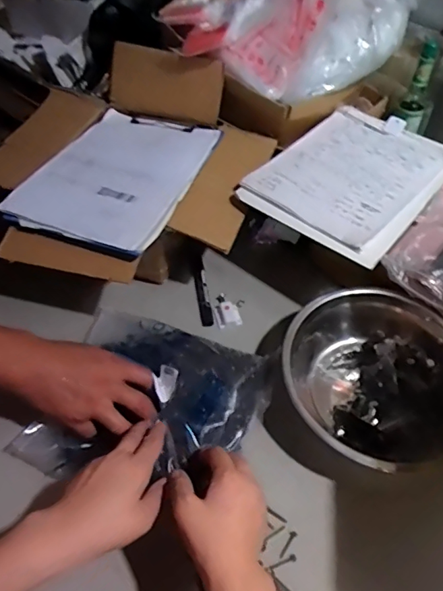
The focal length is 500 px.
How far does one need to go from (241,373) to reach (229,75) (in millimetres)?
483

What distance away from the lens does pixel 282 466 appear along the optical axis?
1.986 ft

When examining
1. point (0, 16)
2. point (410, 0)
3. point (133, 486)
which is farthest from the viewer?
point (0, 16)

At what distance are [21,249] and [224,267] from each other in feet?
0.992

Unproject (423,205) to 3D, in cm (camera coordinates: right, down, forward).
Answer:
(28.9, -13.0, 70.5)

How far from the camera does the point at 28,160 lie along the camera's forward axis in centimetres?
79.9

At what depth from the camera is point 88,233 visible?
2.179ft

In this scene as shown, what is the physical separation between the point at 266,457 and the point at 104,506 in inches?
8.71

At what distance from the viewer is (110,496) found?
0.457 metres

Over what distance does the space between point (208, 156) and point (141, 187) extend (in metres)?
0.119

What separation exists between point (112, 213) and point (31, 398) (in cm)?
26.4

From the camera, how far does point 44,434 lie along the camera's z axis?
619mm

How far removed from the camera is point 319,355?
704 millimetres

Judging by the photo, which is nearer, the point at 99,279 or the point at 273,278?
the point at 99,279

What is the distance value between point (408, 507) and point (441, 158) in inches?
20.27

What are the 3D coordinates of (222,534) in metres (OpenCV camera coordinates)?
(0.001, 0.205, 0.440)

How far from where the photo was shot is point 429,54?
804mm

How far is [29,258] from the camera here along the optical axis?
0.677 m

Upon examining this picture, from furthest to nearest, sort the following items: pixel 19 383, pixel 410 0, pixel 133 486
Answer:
pixel 410 0
pixel 19 383
pixel 133 486

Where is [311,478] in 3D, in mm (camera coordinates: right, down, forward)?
(107, 218, 604)

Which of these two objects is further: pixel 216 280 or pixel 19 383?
pixel 216 280

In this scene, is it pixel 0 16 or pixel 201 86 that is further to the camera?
pixel 0 16

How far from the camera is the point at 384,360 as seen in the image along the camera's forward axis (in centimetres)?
68.1
